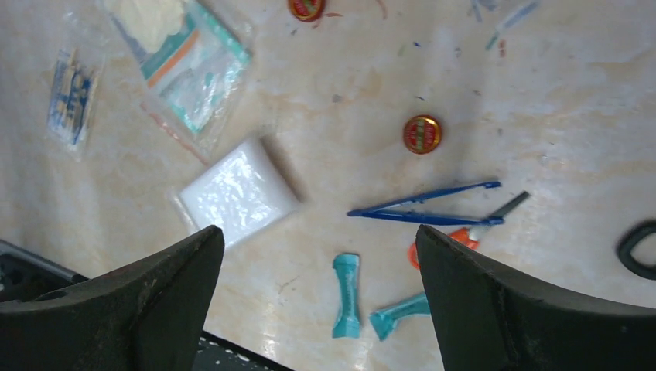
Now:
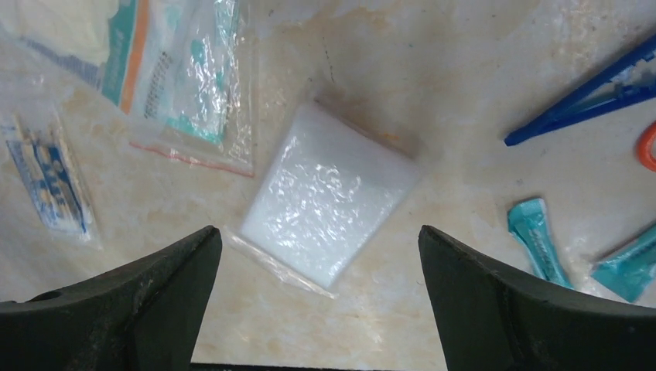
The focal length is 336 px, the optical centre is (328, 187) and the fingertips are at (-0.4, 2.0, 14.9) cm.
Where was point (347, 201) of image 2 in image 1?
[251, 204]
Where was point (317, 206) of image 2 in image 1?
[232, 199]
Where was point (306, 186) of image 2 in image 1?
[232, 184]
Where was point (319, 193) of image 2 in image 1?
[237, 191]
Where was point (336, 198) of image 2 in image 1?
[245, 199]
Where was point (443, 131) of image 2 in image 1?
[321, 191]
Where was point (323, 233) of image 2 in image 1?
[228, 217]
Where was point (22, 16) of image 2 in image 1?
[119, 5]
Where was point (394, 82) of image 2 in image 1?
[305, 151]
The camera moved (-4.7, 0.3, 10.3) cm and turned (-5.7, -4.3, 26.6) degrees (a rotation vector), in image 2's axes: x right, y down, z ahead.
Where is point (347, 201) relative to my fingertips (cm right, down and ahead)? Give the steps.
Match in image 1: (251, 204)
Lens distortion: small
Corrected for the turn = (251, 204) rotated by (5.7, 4.3, -26.6) degrees = (284, 198)
Disparity in x = 284 − 347 = -63 px
Pixels from centre = 284 − 328 = -44 px
Depth = (focal length × move right − pixels from centre × move ahead) ÷ disparity = (336 × (-4.7) − (-44) × 10.3) ÷ (-63) = (-1579.2 − (-453.2)) ÷ (-63) = -1126 ÷ (-63) = 17.9 cm
Right of the camera = (x − centre x) × depth ÷ focal length = (347 − 328) × 17.9 ÷ 336 = 1.0 cm
Down from the camera = (y − centre y) × depth ÷ focal length = (201 − 187) × 17.9 ÷ 336 = 0.7 cm
From the fingertips = (right, down, depth) − fingertips = (1.0, 0.7, 17.9) − (-0.4, 2.0, 14.9) = (1.4, -1.3, 3.0) cm
Would the fingertips close on that exact spot? no
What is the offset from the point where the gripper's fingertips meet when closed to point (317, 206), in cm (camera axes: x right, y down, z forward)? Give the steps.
Match in image 1: (232, 199)
Lens distortion: small
Corrected for the turn = (232, 199) rotated by (5.7, 4.3, -26.6) degrees = (266, 202)
Disparity in x = 266 − 317 = -51 px
Pixels from centre = 266 − 328 = -62 px
Depth = (focal length × move right − pixels from centre × move ahead) ÷ disparity = (336 × (-4.7) − (-62) × 10.3) ÷ (-51) = (-1579.2 − (-638.6)) ÷ (-51) = -940.6 ÷ (-51) = 18.4 cm
Right of the camera = (x − centre x) × depth ÷ focal length = (317 − 328) × 18.4 ÷ 336 = -0.6 cm
Down from the camera = (y − centre y) × depth ÷ focal length = (206 − 187) × 18.4 ÷ 336 = 1.0 cm
From the fingertips = (right, down, depth) − fingertips = (-0.6, 1.0, 18.4) − (-0.4, 2.0, 14.9) = (-0.2, -1.0, 3.5) cm
Would the fingertips close on that exact spot? no
